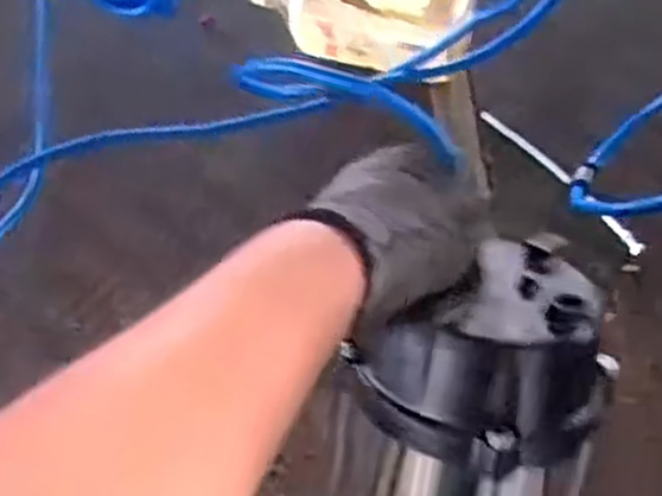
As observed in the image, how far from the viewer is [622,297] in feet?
2.336

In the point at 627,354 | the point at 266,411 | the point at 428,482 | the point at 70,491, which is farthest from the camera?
the point at 627,354

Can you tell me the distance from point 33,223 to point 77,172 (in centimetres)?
5.8

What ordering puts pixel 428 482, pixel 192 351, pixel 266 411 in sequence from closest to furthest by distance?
pixel 192 351 → pixel 266 411 → pixel 428 482

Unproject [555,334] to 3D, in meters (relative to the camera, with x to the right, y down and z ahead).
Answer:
(0.104, 0.040, 0.413)

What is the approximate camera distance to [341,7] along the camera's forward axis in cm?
80.8

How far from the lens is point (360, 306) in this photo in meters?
0.367

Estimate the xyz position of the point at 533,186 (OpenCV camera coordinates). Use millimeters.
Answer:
(175, -53, 776)

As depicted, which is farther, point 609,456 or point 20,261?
point 20,261

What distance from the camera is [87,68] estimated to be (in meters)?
0.847

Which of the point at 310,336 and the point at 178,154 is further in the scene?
the point at 178,154

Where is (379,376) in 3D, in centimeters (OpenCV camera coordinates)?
(2.3, 6.2, 43.6)

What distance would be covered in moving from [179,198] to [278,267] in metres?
0.520

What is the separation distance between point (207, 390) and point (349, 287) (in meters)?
0.094

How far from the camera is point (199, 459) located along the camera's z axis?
0.907ft

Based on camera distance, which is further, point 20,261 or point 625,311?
point 20,261

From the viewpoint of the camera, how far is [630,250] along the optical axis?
2.348 ft

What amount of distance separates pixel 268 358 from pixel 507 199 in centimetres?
48.5

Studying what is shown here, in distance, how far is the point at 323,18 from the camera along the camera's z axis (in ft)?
2.666

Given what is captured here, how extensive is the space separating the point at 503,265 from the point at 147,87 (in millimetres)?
543

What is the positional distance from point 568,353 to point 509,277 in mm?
51

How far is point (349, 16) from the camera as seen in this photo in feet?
2.645

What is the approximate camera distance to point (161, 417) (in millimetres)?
267
